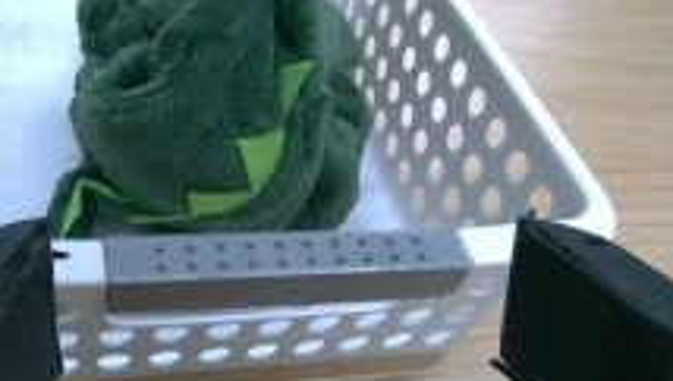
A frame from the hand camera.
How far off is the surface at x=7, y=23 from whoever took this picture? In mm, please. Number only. 283
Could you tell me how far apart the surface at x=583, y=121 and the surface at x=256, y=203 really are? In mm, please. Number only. 213
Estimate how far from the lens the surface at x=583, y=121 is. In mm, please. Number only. 351
